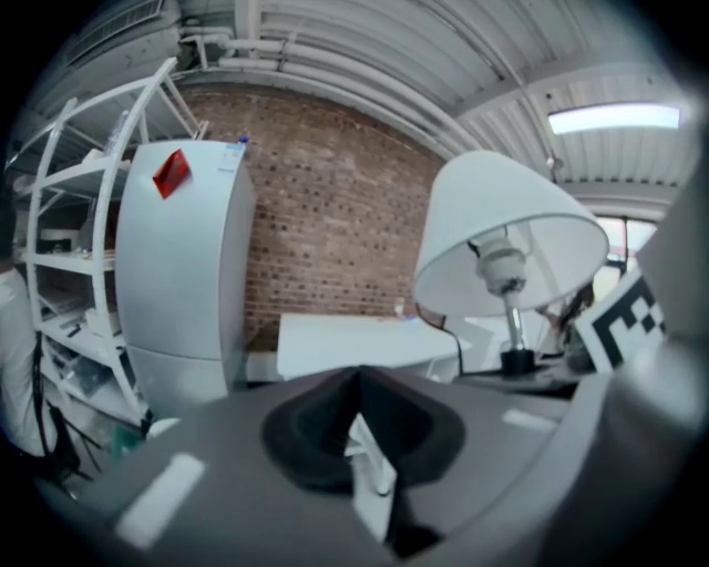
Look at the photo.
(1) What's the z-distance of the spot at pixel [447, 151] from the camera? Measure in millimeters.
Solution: 1328 mm
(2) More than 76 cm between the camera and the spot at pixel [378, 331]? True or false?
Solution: true
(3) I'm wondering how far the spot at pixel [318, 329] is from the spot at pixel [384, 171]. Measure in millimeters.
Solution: 1369 mm
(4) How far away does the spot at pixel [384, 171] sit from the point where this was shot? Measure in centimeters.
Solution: 127.7 cm
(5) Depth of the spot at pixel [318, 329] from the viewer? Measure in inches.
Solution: 36.5 in
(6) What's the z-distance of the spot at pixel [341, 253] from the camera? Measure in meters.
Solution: 1.272 m
